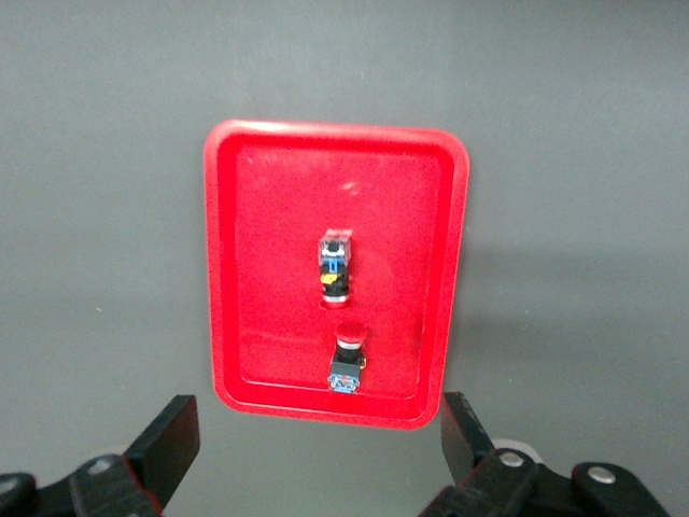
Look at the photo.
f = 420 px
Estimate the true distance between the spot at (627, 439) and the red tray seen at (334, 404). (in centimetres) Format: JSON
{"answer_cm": 34.6}
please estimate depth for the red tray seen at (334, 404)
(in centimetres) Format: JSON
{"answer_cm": 49.6}
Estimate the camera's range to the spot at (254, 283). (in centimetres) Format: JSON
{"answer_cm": 48.0}
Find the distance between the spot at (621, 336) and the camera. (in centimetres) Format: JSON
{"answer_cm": 45.5}
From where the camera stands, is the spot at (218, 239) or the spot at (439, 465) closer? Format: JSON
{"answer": "spot at (218, 239)"}
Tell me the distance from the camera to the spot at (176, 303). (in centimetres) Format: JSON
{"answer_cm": 49.8}
